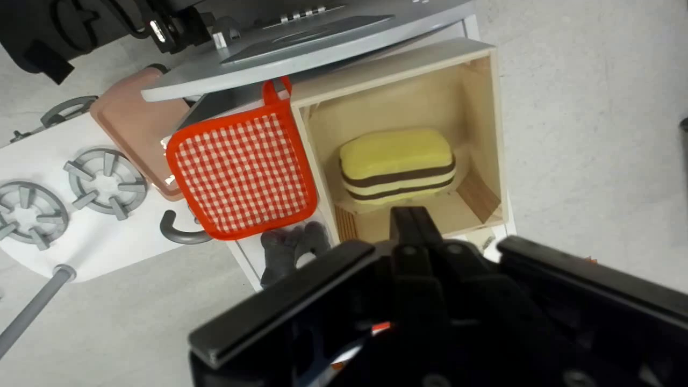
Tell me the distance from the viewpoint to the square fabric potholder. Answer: 326 mm
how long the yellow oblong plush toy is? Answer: 84 mm
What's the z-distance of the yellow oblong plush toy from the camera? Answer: 294 mm
